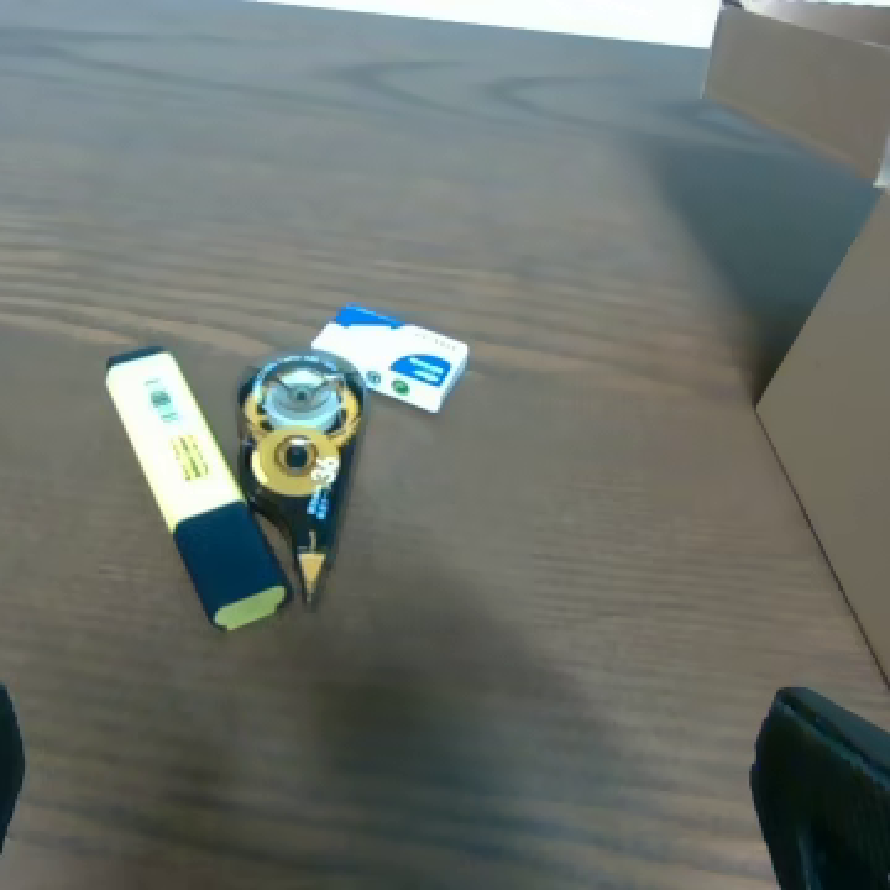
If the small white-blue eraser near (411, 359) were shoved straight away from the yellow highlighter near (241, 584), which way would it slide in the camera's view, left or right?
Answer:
Right
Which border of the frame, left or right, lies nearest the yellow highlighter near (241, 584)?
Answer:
Left
